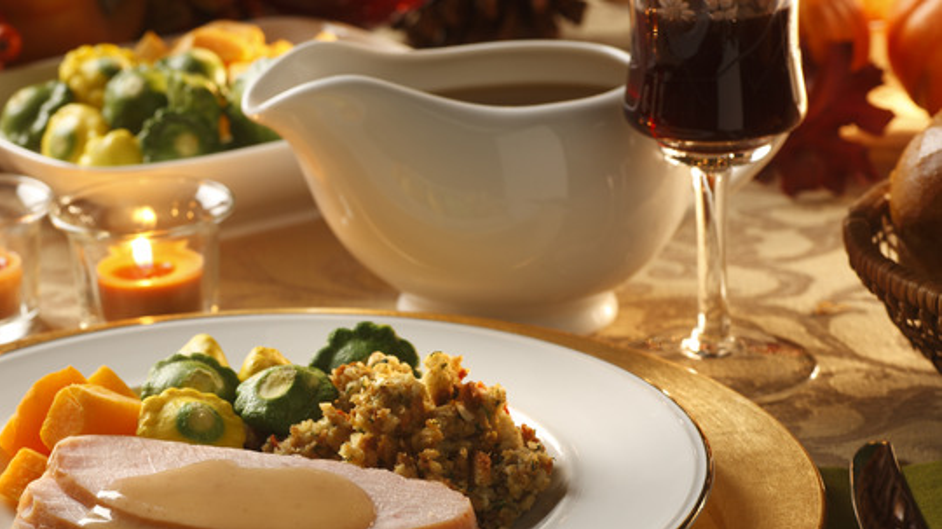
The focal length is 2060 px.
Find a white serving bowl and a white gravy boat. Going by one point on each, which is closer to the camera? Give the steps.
White serving bowl: at (236, 166), depth ≈ 92.8 cm
White gravy boat: at (477, 173), depth ≈ 78.3 cm
Compare the depths: 78.3 < 92.8
Closer: white gravy boat
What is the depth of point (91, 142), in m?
0.955
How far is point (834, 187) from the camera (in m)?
0.993
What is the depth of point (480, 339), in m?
0.725
